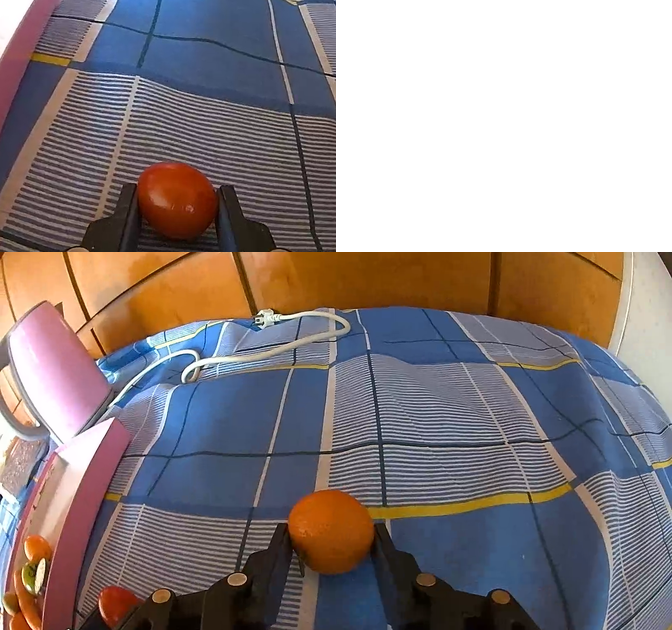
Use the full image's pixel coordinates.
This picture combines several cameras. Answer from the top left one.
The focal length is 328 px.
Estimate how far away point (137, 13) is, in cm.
23.5
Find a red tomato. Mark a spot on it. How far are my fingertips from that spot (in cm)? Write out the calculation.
Where the fingertips would meet: pixel (176, 193), depth ≈ 13.1 cm
Red tomato: pixel (178, 208), depth ≈ 10.4 cm
Forward = object depth - fingertip depth = 10.4 - 13.1 = -2.7 cm
Right of the fingertips ≈ 0.1 cm
Down from the fingertips ≈ -0.2 cm
Total distance = √(forward² + right² + down²) = √((-2.7)² + 0.1² + (-0.2)²) = 2.7 cm
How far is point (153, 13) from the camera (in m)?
0.24
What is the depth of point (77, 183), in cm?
13.1
